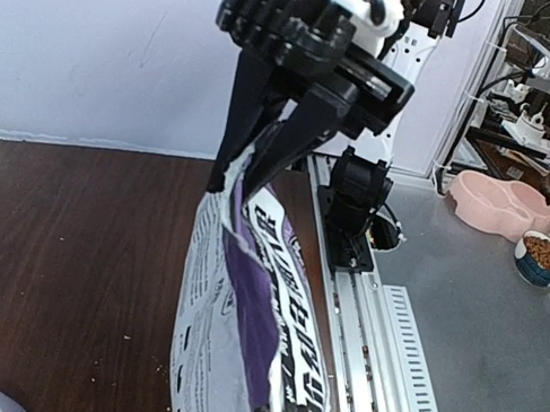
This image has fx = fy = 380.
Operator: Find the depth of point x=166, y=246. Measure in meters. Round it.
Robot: ~0.53m.
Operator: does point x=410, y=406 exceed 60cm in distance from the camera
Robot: No.
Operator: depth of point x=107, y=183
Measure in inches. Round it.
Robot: ~24in.
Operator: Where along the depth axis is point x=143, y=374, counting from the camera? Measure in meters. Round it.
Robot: ~0.37m.
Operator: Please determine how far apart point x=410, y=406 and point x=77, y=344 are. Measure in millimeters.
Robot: ~401mm.
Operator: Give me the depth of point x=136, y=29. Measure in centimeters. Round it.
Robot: ~61cm.
